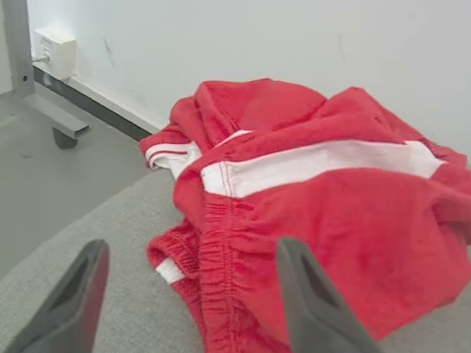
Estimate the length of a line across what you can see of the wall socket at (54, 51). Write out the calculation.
True size ≈ 10.3 cm
Endpoints: (54, 28), (54, 77)
Apparent size = 77 - 28 = 49 px
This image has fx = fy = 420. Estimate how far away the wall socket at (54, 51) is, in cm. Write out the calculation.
Depth = focal length × true size / apparent size = 420 × 10.3 / 49 = 88.3 cm
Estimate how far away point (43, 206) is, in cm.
80.1
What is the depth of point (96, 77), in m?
0.894
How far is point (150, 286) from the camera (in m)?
0.267
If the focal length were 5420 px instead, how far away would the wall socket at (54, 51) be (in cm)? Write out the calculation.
Depth = focal length × true size / apparent size = 5420 × 10.3 / 49 = 1139.3 cm
